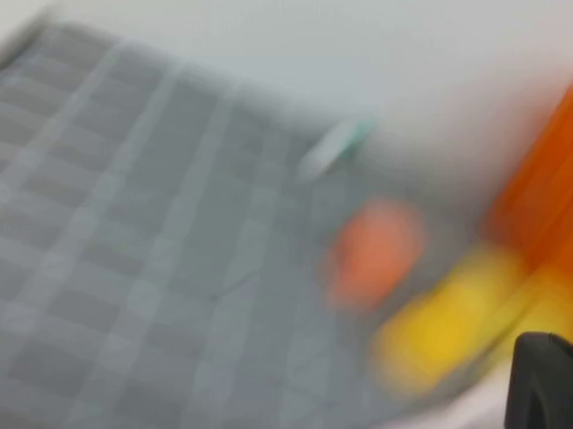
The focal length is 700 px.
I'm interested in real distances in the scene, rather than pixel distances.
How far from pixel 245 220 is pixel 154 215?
6.1 centimetres

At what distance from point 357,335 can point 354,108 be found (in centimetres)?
24.9

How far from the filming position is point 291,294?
0.413 metres

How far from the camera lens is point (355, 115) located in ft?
1.979

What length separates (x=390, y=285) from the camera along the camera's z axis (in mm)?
438

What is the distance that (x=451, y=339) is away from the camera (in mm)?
401

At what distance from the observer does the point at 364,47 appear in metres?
0.573

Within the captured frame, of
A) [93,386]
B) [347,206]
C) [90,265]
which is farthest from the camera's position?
[347,206]

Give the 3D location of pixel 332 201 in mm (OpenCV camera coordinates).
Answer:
(33, -10, 513)

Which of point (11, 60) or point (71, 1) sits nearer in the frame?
point (11, 60)

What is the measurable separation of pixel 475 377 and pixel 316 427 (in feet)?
0.419

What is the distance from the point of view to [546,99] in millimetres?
583

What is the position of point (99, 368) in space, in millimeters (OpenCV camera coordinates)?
(-84, 69, 319)

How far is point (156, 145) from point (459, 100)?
0.261 m

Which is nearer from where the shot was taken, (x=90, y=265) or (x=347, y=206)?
(x=90, y=265)

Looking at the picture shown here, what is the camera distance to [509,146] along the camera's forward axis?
1.990 feet

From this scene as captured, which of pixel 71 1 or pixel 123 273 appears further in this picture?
pixel 71 1

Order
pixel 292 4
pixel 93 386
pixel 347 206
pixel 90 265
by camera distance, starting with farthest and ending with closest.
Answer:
pixel 292 4 > pixel 347 206 > pixel 90 265 > pixel 93 386

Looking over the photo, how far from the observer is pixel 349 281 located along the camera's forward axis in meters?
0.433

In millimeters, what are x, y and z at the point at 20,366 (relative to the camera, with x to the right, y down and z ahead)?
(-113, 65, 304)

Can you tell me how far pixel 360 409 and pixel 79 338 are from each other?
0.145 meters

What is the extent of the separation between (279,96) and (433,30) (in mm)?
137

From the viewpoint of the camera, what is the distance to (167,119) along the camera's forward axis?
51.5 cm
